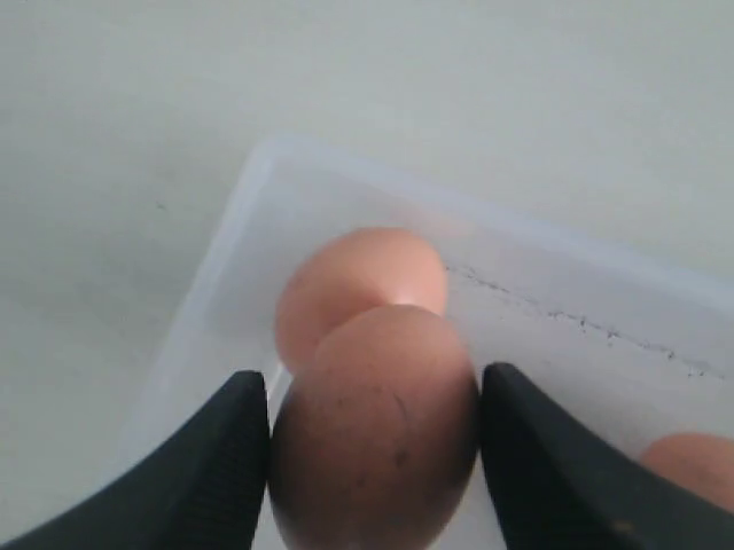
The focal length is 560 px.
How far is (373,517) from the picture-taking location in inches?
3.88

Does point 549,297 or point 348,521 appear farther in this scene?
point 549,297

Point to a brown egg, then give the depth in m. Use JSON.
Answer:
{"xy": [374, 435], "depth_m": 0.101}

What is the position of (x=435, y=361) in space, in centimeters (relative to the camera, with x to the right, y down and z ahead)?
(1.3, 2.1, 10.9)

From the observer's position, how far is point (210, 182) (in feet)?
0.77

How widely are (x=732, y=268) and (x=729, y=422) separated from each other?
0.05 metres

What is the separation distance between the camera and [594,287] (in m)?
0.19

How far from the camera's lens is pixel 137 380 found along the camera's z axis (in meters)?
0.22

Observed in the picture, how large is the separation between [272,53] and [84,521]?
218 mm

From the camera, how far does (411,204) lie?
213 mm

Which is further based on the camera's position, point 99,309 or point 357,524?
point 99,309

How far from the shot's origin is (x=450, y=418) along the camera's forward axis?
106 mm

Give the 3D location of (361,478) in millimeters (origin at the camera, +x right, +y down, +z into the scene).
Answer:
(-1, 40, 99)

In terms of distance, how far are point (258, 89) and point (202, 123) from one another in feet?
0.09

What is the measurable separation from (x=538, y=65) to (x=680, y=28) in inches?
2.02

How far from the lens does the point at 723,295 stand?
178mm

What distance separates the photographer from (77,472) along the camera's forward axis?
217 millimetres
